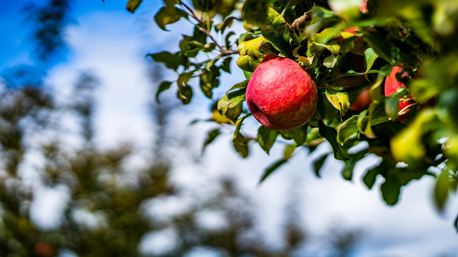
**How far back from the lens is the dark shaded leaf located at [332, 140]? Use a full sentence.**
The distance from the camera to the dark shaded leaf located at [332, 140] is 54.2 centimetres.

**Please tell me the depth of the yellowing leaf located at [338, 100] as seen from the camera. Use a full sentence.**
From the lens, the yellowing leaf located at [338, 100] is about 49.5 centimetres away.

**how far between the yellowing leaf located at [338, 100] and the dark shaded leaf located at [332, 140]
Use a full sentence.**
The Euclidean distance from the yellowing leaf located at [338, 100] to the dark shaded leaf located at [332, 140] measures 6.4 centimetres.

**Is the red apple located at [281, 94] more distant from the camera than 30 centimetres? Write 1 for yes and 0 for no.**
1

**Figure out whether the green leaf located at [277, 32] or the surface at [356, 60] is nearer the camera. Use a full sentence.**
When the surface at [356, 60] and the green leaf located at [277, 32] are compared by distance to the camera, the closer is the green leaf located at [277, 32].

